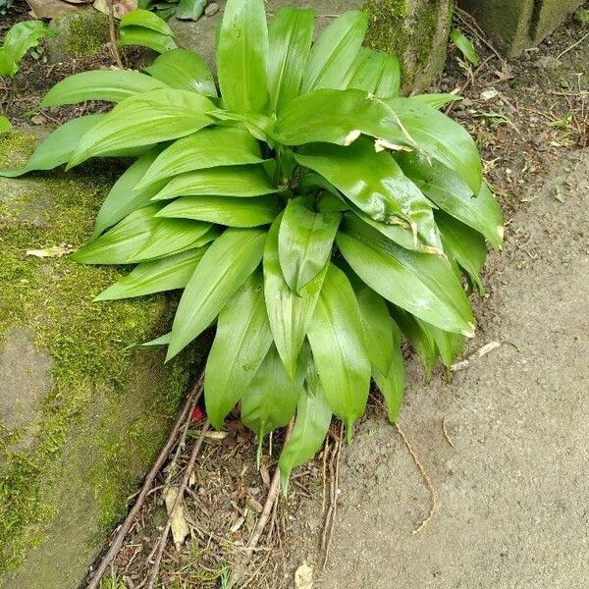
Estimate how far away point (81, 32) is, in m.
1.12
